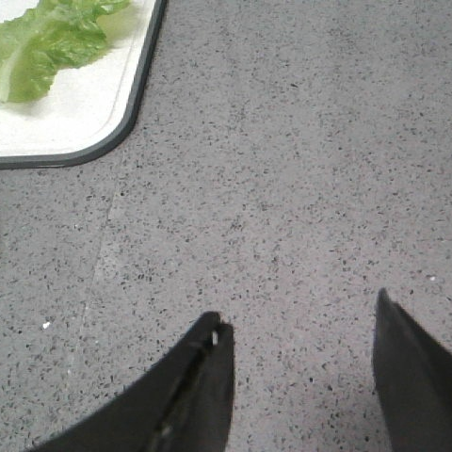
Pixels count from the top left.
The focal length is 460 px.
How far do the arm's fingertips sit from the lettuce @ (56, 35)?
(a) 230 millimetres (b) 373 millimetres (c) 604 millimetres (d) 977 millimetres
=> (b)
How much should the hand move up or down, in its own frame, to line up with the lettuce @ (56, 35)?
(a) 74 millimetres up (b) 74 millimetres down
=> (a)
